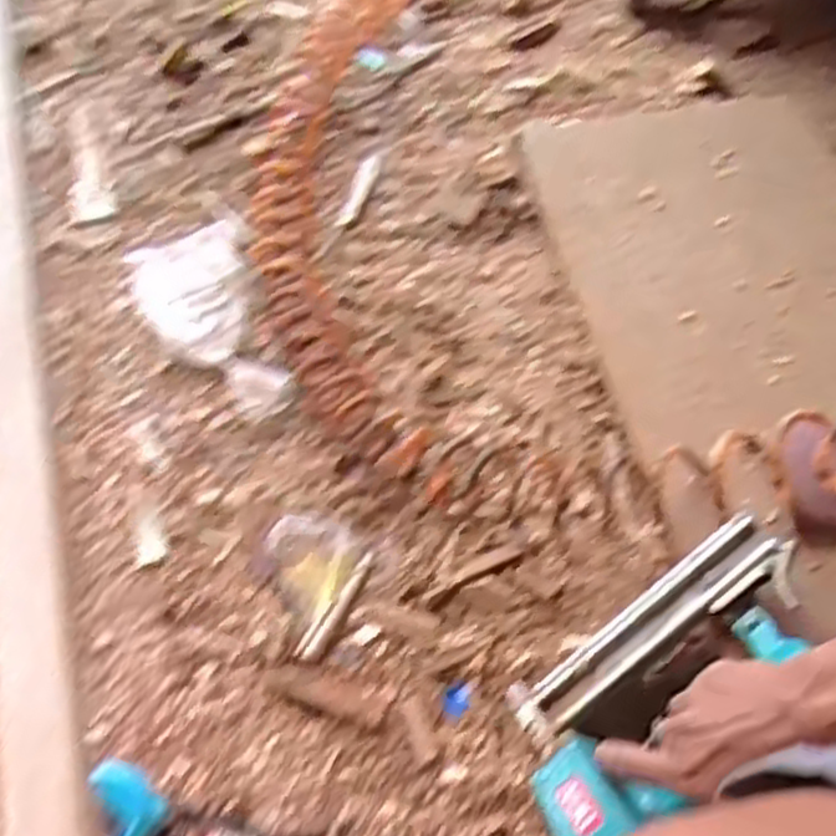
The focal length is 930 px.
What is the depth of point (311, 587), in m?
0.688
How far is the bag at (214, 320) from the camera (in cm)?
84.7
